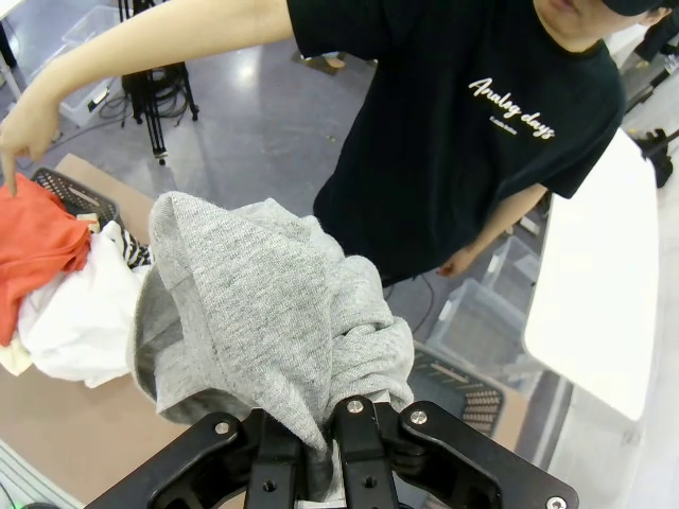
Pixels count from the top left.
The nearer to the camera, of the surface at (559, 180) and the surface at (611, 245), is the surface at (559, 180).
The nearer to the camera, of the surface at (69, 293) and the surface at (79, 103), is the surface at (69, 293).
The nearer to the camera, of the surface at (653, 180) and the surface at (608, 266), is the surface at (608, 266).
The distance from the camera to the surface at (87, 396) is 57cm.
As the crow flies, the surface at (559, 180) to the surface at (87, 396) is 91cm.
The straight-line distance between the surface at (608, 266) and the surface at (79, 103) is 234cm.
